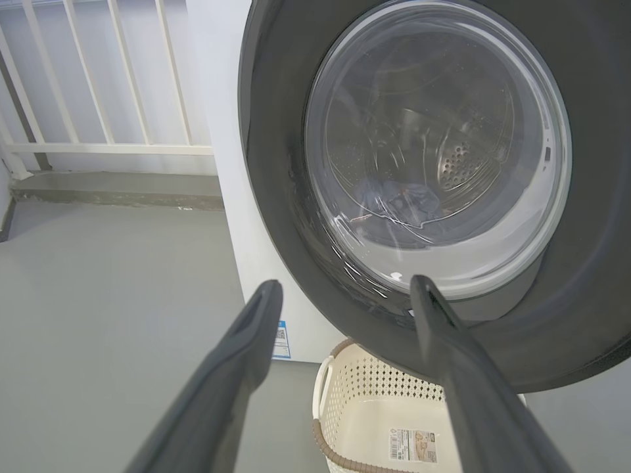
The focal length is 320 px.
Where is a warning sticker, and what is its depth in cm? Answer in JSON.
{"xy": [410, 442], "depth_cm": 50.4}
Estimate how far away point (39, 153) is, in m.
1.195
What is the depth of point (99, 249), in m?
0.926
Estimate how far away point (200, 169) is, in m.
1.196
